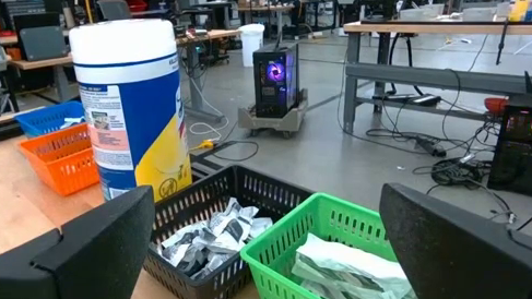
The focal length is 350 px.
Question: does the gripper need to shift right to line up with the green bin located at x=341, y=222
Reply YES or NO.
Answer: YES

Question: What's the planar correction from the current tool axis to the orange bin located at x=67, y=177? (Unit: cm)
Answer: 22.0 centimetres to the left, 14.9 centimetres down

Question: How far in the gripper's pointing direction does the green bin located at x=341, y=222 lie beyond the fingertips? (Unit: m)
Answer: approximately 0.173 metres

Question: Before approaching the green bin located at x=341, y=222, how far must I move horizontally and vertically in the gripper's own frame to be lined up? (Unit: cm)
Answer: 8.6 centimetres to the right, 12.7 centimetres down

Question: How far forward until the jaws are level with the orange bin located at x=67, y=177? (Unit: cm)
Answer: approximately 30.2 centimetres

